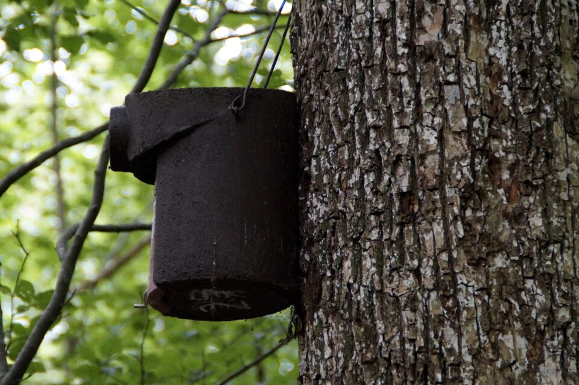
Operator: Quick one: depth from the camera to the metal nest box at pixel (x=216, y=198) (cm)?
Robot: It's about 103.8cm away.
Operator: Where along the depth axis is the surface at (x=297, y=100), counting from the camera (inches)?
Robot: Roughly 42.2in.
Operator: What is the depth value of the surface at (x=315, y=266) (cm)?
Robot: 102.5cm.
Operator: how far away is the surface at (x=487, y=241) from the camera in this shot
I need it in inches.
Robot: Its depth is about 38.1in.
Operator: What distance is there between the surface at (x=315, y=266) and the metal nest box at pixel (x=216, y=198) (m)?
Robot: roughly 0.132m
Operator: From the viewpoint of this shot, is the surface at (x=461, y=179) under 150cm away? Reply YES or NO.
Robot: YES.
